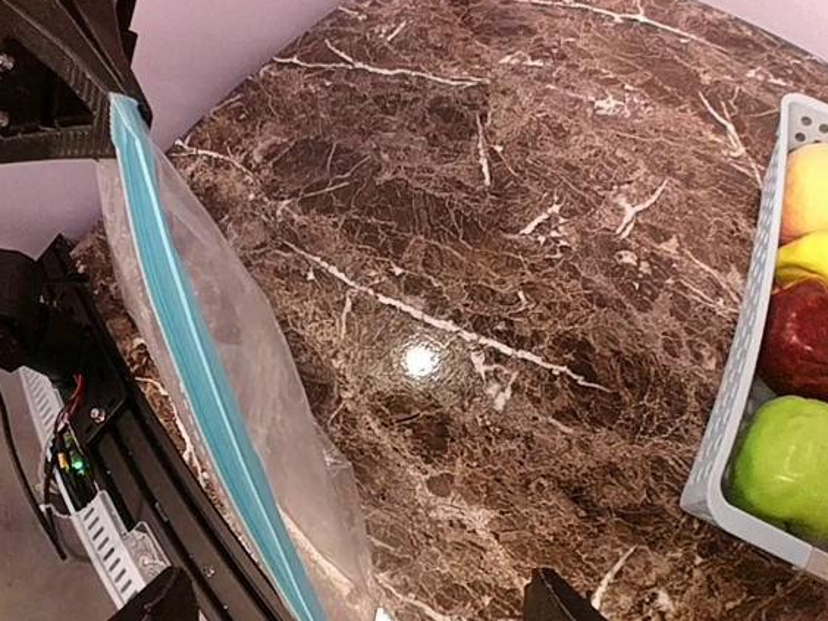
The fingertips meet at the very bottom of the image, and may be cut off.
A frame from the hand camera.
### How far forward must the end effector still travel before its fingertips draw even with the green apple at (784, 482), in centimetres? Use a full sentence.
Along the tool axis, the green apple at (784, 482) sits beyond the tool tip by 6.5 centimetres.

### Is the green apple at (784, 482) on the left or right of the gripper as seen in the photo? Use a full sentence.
The side of the gripper that the green apple at (784, 482) is on is the right.

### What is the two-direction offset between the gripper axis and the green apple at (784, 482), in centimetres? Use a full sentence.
To line the gripper up with the green apple at (784, 482) in its own frame, it should move 20.0 centimetres to the right and 4.5 centimetres down.

